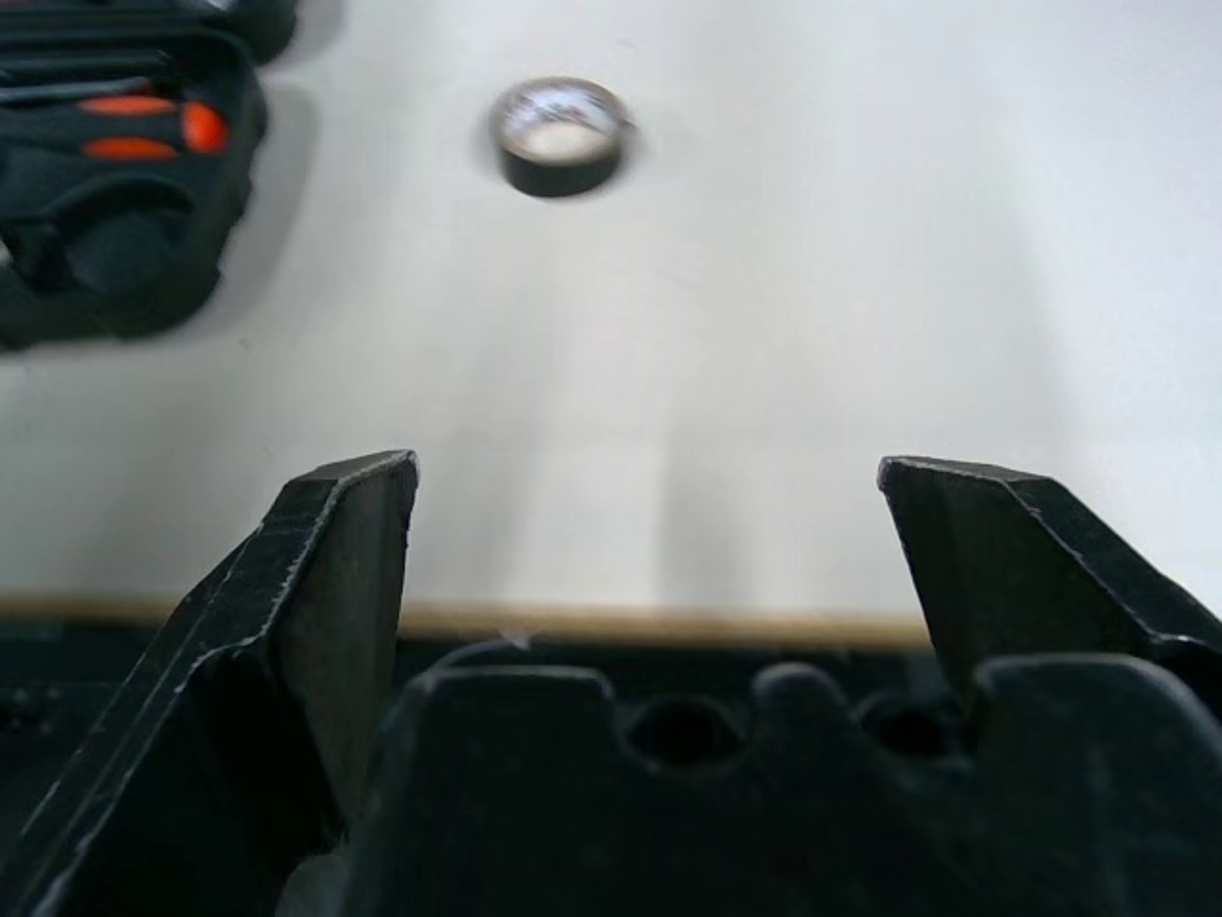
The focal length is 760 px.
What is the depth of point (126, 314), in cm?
24.2
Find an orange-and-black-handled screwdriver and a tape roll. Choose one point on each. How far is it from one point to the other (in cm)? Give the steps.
Orange-and-black-handled screwdriver: pixel (121, 128), depth ≈ 27.4 cm
Tape roll: pixel (558, 125), depth ≈ 27.4 cm
Offset across the image ≈ 15.9 cm
Depth offset = 27.4 - 27.4 = 0.0 cm
Distance = √(offset across the image² + depth offset²) = √(15.9² + 0.0²) = 15.9 cm
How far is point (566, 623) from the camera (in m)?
0.19
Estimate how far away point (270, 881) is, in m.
0.06
